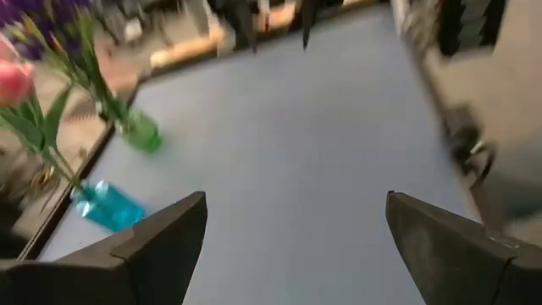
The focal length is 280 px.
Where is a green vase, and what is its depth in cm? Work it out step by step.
Position in the image: (138, 130)
Opposite edges: (128, 117), (155, 150)
Size in the image = √((155 - 128)² + (150 - 117)²) = 43 px
Real size ≈ 8.5 cm
Depth = focal length × real size / size in the image = 280 × 8.5 / 43 = 55.3 cm
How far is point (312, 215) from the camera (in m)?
0.35
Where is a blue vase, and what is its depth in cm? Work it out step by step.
Position in the image: (104, 206)
Opposite edges: (98, 223), (115, 188)
Size in the image = √((115 - 98)² + (223 - 188)²) = 39 px
Real size ≈ 5.8 cm
Depth = focal length × real size / size in the image = 280 × 5.8 / 39 = 41.6 cm
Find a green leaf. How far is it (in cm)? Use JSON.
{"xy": [52, 123], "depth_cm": 32.3}
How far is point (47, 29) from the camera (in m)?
0.35
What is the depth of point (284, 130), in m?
0.47
